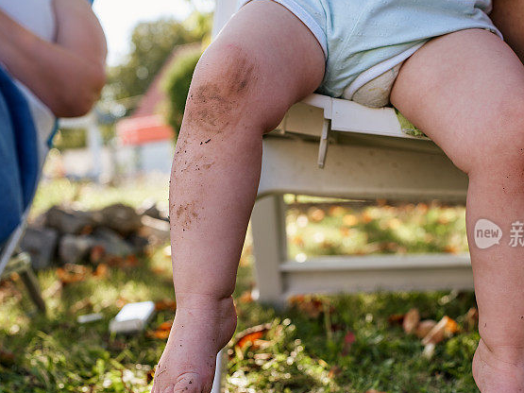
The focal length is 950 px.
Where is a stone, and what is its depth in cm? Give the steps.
Pixel: (68, 220)
Edge pixels: (45, 217), (93, 224)
Apparent span = √((93 - 45)² + (224 - 217)²) = 49 px
Physical span ≈ 23.0 cm
Depth = focal length × physical span / apparent span = 950 × 23.0 / 49 = 445.9 cm
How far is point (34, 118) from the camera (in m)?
2.869
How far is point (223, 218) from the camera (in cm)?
190.3
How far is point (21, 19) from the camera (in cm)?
292.0
